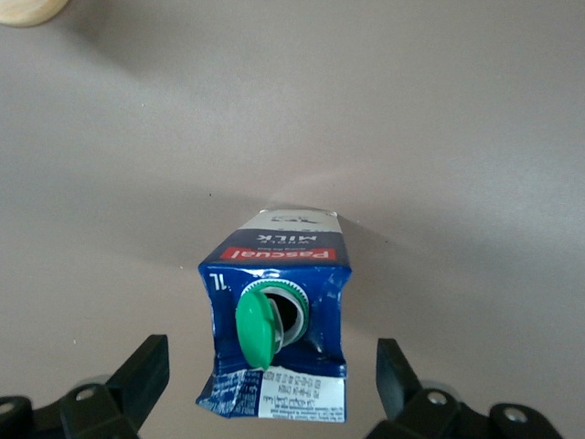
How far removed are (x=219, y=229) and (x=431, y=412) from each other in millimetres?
286

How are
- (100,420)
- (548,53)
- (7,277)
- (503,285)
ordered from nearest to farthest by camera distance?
1. (100,420)
2. (548,53)
3. (503,285)
4. (7,277)

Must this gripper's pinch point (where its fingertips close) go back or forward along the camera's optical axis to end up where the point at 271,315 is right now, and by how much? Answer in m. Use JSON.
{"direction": "back", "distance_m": 0.019}

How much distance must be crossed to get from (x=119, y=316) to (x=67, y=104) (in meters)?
0.22

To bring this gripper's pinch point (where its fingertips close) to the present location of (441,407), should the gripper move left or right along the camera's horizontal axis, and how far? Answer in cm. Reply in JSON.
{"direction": "right", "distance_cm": 5.2}

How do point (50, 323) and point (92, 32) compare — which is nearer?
point (92, 32)

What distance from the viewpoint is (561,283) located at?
0.34 m

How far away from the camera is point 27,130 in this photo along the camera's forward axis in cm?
34.8

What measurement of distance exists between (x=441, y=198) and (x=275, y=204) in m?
0.16

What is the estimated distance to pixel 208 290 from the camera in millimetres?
162

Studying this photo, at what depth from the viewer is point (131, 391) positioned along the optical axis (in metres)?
0.12

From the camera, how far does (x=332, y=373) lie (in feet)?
0.53

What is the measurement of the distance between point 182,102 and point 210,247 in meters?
0.14

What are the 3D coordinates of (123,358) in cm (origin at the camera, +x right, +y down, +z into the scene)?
(-19.0, 15.0, 39.0)

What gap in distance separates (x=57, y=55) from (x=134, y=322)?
0.904ft

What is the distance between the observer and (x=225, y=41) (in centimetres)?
32.2

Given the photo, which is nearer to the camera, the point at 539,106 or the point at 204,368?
the point at 539,106

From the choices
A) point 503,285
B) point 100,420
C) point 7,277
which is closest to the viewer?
point 100,420

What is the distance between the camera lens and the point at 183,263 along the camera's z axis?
1.198ft

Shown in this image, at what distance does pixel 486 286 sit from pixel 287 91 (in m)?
0.27

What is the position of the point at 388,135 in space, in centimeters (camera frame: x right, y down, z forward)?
(8.7, -8.2, 32.9)

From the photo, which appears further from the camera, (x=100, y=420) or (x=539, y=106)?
(x=539, y=106)

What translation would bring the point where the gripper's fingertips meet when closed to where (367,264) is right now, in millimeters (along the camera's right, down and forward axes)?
(83, -21, 189)

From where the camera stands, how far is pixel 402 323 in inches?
14.29

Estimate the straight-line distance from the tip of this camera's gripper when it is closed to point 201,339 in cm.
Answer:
24.2

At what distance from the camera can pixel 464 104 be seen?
0.32m

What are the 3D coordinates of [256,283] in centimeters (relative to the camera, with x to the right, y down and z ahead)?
(-1.7, 2.7, 15.9)
